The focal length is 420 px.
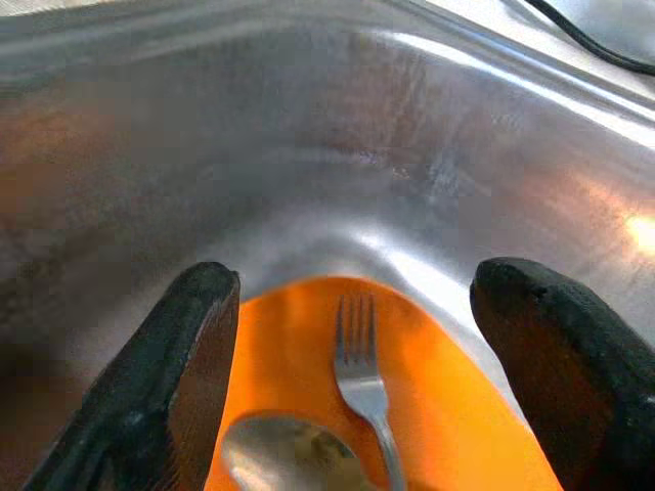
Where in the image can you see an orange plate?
(298, 349)

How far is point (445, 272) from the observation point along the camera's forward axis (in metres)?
0.299

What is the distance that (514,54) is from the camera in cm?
23.9

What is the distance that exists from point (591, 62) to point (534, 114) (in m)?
0.062

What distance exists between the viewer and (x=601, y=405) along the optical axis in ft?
0.198

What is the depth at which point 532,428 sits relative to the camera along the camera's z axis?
0.258 feet

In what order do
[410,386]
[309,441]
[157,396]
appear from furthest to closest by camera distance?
[410,386]
[309,441]
[157,396]

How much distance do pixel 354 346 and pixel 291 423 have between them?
0.173 feet

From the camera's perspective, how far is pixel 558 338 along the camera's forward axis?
0.230 feet

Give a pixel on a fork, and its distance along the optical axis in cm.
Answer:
(363, 380), 20.6 cm

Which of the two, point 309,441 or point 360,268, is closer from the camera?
point 309,441

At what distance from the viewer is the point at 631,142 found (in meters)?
0.218

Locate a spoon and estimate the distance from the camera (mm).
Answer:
(288,450), 172 mm

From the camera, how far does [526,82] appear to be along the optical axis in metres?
0.232

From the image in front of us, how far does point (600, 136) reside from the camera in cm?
22.4

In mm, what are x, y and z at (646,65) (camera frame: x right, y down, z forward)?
(199, -110, 256)

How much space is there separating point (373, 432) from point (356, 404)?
0.57 inches

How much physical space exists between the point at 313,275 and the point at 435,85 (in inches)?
5.72

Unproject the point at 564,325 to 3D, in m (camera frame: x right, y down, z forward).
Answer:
(0.040, 0.014, 0.069)
